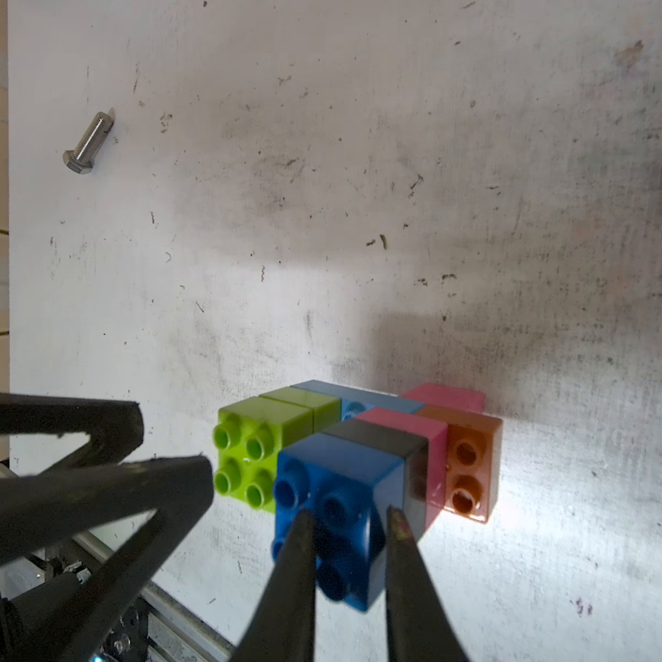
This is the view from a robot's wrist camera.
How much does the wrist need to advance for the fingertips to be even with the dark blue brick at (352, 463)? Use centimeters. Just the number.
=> 1.2
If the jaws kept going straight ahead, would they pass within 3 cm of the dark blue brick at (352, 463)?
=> yes
